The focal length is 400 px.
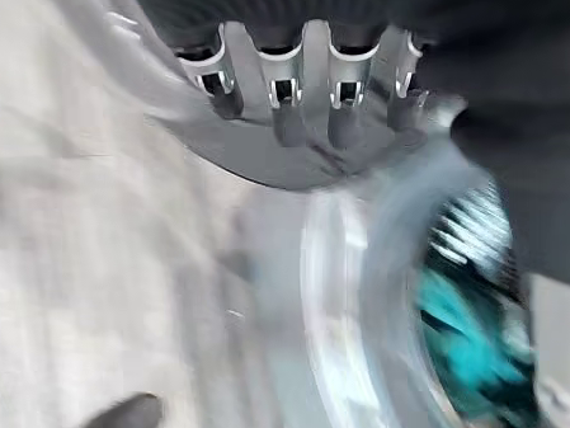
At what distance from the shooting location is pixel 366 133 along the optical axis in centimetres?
30.3

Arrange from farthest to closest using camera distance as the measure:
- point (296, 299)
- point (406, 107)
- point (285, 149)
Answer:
point (296, 299), point (285, 149), point (406, 107)

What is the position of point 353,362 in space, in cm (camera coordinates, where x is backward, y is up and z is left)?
(-43.1, -16.3, -7.6)

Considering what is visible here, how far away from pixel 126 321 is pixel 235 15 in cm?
56.3

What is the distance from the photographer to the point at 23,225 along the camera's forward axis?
1.797 feet

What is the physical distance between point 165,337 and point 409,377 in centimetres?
35.5

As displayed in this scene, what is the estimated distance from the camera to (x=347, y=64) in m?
0.130

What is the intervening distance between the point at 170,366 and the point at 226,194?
271 millimetres

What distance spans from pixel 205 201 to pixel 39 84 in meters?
0.275

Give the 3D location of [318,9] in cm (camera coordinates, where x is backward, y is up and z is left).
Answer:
(-7.9, 4.1, -0.7)

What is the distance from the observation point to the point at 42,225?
1.824 ft

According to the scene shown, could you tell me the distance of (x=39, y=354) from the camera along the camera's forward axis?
1.734 ft

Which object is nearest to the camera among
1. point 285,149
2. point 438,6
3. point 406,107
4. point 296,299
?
point 438,6

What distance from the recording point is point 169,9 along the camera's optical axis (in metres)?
0.087

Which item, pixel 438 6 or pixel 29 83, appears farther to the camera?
pixel 29 83

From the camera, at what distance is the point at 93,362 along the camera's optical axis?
548mm

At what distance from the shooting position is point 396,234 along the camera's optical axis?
1.231ft

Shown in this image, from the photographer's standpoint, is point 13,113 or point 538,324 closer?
point 538,324

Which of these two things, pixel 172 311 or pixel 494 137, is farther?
pixel 172 311

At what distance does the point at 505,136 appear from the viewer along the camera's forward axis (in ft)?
0.188

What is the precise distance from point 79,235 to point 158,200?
0.114 meters

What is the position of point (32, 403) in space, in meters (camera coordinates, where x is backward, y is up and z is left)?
(-0.515, -0.233, 0.309)

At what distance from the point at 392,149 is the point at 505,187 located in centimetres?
24.9
